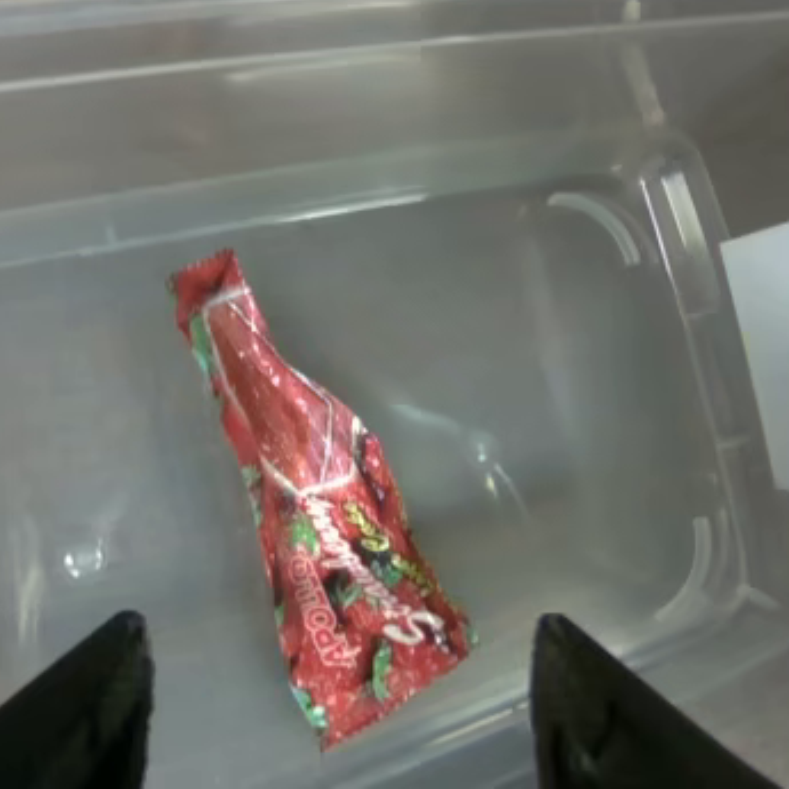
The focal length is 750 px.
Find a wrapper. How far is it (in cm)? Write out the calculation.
Location: (371, 625)
Edges: (187, 267), (402, 702)
Apparent size = sqrt((402 - 187)**2 + (702 - 267)**2) = 485 px
Real size ~ 13.1 cm
Depth = focal length * real size / apparent size = 750 * 13.1 / 485 = 20.3 cm
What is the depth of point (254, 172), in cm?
20.8
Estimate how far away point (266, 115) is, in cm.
16.9
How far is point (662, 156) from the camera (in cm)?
23.8
